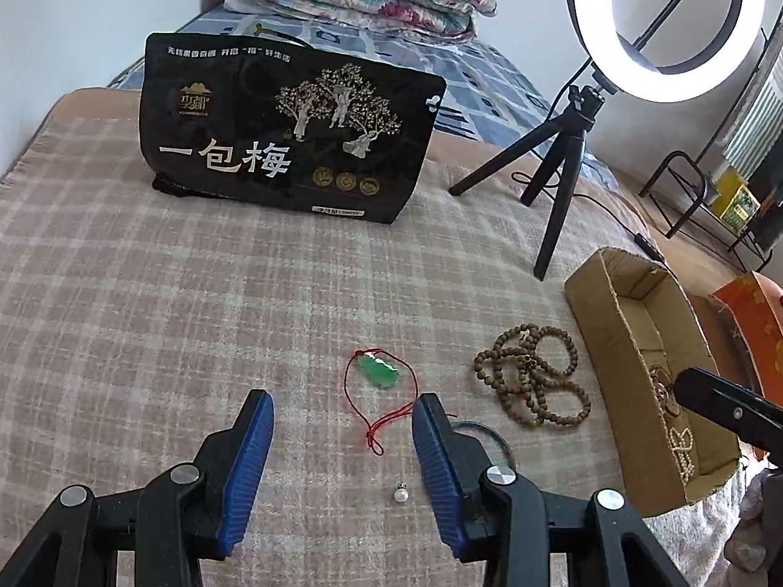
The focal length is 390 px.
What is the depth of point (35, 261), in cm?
24.0
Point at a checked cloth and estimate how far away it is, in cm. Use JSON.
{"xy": [90, 316], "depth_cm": 22.9}
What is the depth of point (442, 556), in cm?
19.3
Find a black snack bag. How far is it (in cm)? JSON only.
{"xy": [286, 132], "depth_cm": 28.4}
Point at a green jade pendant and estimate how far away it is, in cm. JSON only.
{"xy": [380, 372], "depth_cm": 26.1}
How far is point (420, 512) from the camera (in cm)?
20.8
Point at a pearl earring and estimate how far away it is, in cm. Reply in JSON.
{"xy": [403, 495], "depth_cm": 21.0}
